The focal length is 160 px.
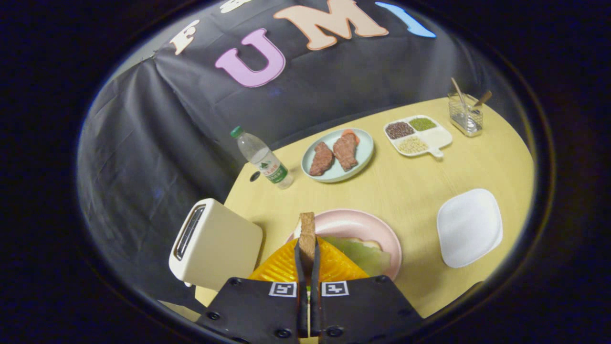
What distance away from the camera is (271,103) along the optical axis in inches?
24.64

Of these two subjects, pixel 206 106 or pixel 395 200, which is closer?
pixel 395 200

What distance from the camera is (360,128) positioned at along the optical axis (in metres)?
0.495

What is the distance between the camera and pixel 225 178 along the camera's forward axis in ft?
2.642

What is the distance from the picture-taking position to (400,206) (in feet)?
0.863

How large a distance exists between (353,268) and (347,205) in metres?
0.249

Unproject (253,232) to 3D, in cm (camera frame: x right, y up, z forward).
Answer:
(-13.5, -15.0, 33.7)

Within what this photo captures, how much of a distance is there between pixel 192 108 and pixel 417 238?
3.529 feet

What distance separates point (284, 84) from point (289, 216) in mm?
595

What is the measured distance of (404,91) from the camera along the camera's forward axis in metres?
0.474

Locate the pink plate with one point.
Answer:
[377,229]

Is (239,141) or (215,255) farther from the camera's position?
(239,141)

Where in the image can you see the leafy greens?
[364,255]

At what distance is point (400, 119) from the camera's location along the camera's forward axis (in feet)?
1.396

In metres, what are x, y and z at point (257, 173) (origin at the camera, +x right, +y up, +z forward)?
(-0.225, 0.022, 0.639)

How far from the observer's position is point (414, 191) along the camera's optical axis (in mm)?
264

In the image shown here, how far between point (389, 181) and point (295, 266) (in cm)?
29.3

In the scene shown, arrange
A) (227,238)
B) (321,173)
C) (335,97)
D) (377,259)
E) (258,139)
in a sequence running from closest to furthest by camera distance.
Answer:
1. (377,259)
2. (227,238)
3. (258,139)
4. (321,173)
5. (335,97)

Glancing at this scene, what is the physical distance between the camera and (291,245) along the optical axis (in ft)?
0.414
